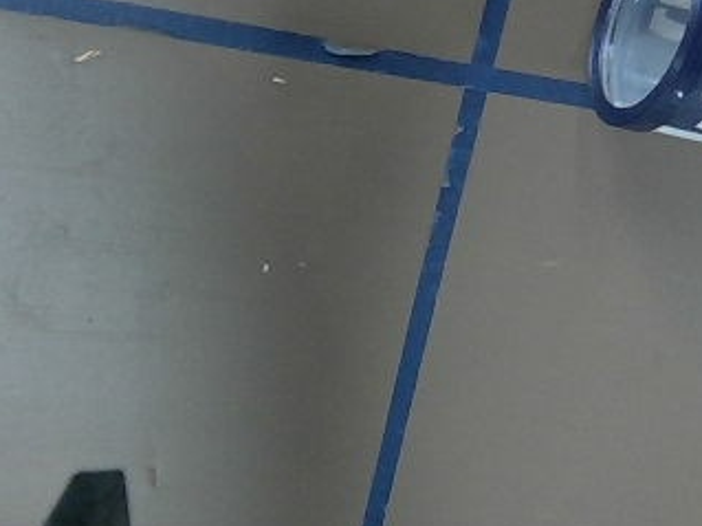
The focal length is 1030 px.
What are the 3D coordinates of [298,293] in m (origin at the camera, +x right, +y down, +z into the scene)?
(-0.022, 0.013, 0.429)

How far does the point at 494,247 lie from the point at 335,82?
99 millimetres

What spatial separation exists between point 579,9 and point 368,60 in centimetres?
8.7

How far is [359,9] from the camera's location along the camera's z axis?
0.391m

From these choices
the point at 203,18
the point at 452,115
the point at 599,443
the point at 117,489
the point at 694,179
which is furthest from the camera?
the point at 599,443

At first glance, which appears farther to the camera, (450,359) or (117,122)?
(450,359)

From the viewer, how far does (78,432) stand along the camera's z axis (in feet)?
1.429

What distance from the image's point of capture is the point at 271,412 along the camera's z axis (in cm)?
44.7

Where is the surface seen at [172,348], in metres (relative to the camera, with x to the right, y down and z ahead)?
(-0.074, 0.036, 0.429)

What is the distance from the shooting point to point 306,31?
0.391 meters

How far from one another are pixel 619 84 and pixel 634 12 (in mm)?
29

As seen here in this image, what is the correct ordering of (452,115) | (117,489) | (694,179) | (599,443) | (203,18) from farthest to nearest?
(599,443) > (694,179) > (452,115) > (203,18) > (117,489)

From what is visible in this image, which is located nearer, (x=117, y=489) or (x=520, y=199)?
(x=117, y=489)

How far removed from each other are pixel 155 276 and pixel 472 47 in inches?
6.15

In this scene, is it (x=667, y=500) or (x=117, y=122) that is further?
(x=667, y=500)

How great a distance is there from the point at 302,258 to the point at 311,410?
2.79 inches

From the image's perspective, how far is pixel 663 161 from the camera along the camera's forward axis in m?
0.434

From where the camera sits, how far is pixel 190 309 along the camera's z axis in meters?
0.424

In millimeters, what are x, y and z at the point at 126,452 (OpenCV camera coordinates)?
(-96, 81, 443)

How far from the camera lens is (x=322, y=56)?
395mm

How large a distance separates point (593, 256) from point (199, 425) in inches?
7.26

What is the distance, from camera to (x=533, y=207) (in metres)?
0.432

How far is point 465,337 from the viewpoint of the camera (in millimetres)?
449
